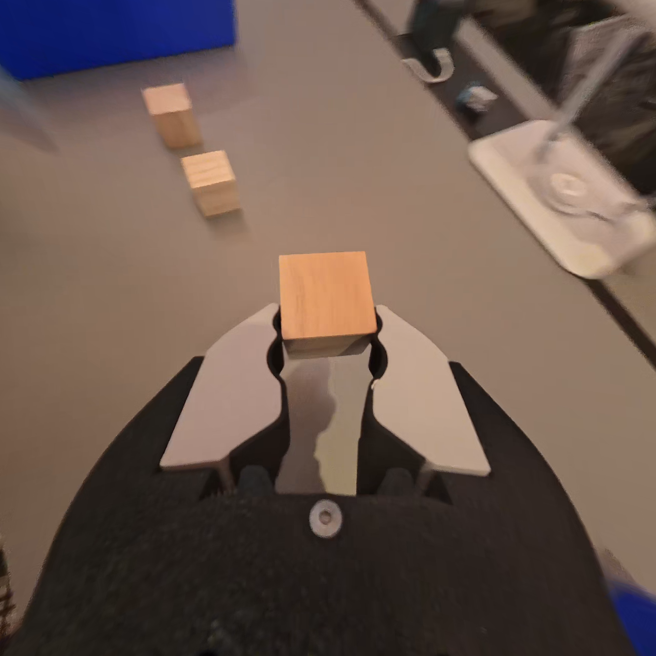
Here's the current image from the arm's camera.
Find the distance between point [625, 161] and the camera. 35.0 inches
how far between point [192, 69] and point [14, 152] 8.9 inches
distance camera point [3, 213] 10.5 inches
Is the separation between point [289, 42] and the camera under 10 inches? no
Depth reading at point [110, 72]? 13.3 inches
